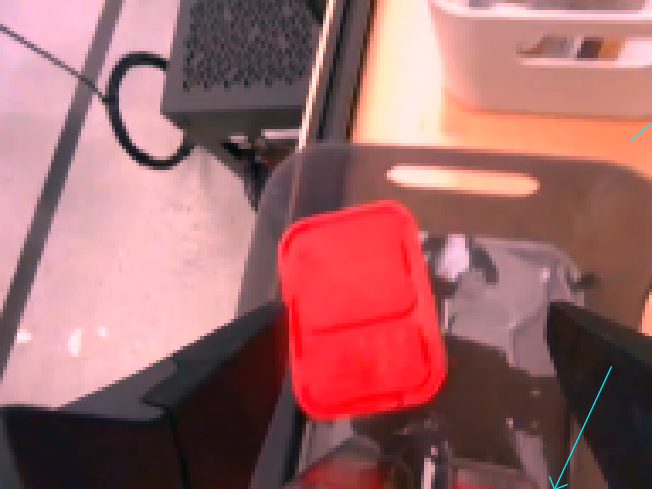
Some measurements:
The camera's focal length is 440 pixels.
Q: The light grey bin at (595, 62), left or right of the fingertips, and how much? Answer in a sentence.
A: Centering the tool tip on the light grey bin at (595, 62) calls for a sideways translation of 82 mm to the right.
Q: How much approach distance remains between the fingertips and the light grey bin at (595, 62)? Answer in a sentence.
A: Projected onto the approach axis, the distance from the fingertips to the light grey bin at (595, 62) comes to 108 mm.
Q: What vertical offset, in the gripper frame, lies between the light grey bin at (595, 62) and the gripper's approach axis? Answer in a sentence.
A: The gripper-frame vertical offset from the gripper line to the light grey bin at (595, 62) comes out to 67 mm up.
